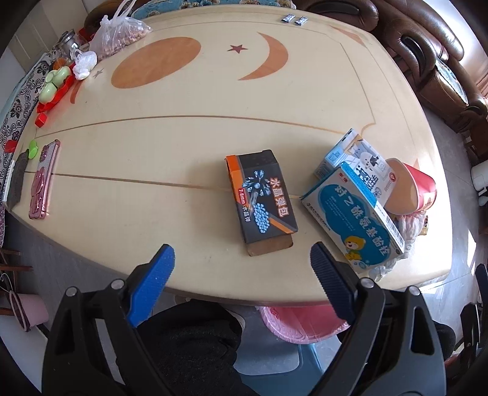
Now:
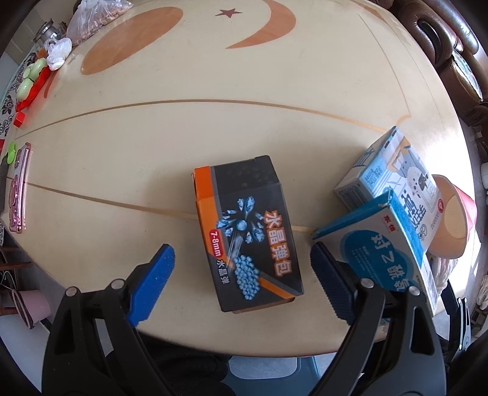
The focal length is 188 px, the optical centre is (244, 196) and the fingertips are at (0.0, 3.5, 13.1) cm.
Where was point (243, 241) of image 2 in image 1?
[258, 194]
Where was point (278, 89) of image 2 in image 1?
[275, 109]
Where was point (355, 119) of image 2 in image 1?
[328, 128]
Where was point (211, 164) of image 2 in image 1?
[236, 154]
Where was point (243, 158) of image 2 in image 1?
[255, 151]
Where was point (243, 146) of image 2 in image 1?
[254, 146]
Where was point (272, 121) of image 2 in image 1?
[270, 131]
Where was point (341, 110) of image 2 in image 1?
[317, 123]
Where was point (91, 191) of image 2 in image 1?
[137, 176]
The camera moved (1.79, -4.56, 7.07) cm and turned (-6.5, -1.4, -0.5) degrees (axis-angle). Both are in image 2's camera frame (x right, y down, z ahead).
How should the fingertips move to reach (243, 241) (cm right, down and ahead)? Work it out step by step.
In image 1: (258, 194)
Lens distortion: small
With the camera's turn undone = (258, 194) rotated by (6.5, 1.4, 0.5) degrees = (263, 173)
Shift in y = 173 − 241 = -68 px
Pixels from centre = 173 − 196 = -23 px
Depth = (focal length × move down − pixels from centre × move ahead) / shift = (188 × (-4.56) − (-23) × 7.07) / (-68) = (-857.28 − (-162.61)) / (-68) = -694.67 / (-68) = 10.2 cm
Right of the camera = (x − centre x) × depth / focal length = (243 − 244) × 10.2 / 188 = -0.1 cm
Down from the camera = (y − centre y) × depth / focal length = (241 − 196) × 10.2 / 188 = 2.4 cm
From the fingertips = (right, down, depth) − fingertips = (-0.1, 2.4, 10.2) − (0.0, 3.5, 13.1) = (-0.1, -1.1, -2.9) cm
If I closed now, would that point be between the fingertips? maybe
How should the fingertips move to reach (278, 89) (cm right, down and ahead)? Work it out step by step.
In image 1: (275, 109)
Lens distortion: too large to triangulate
Depth by eye ≈ 14.8 cm
Right of the camera ≈ 3.1 cm
Down from the camera ≈ -9.7 cm
From the fingertips = (right, down, depth) − fingertips = (3.1, -9.7, 14.8) − (0.0, 3.5, 13.1) = (3.1, -13.2, 1.7) cm
If I closed now, would that point be between the fingertips? no
